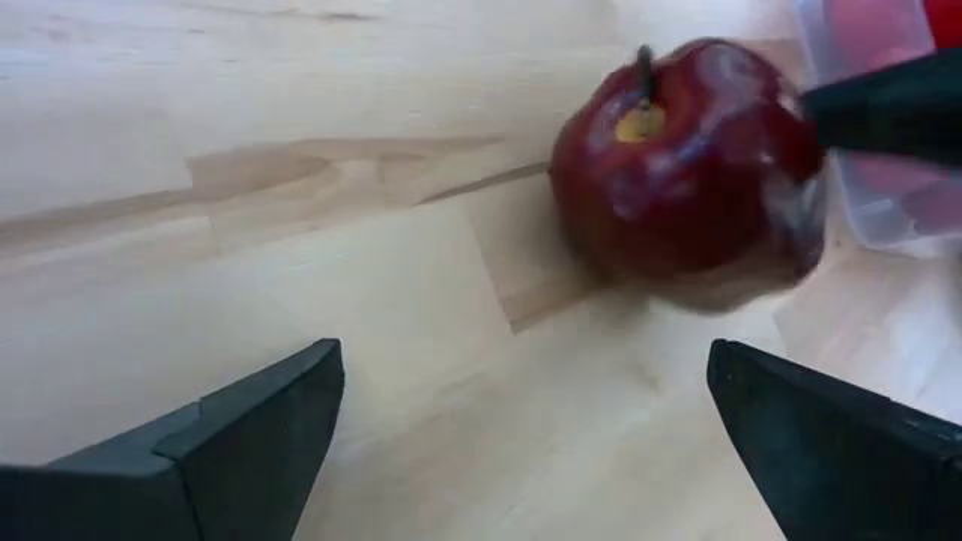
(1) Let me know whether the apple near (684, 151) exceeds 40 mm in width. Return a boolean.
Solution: true
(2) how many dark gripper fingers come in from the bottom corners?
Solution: There are two, one from each bottom corner.
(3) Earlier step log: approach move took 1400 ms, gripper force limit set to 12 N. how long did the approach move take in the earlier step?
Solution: The approach move took 1400 ms.
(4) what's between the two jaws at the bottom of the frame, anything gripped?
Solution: nothing, just bare table
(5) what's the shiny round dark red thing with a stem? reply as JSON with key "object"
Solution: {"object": "apple"}
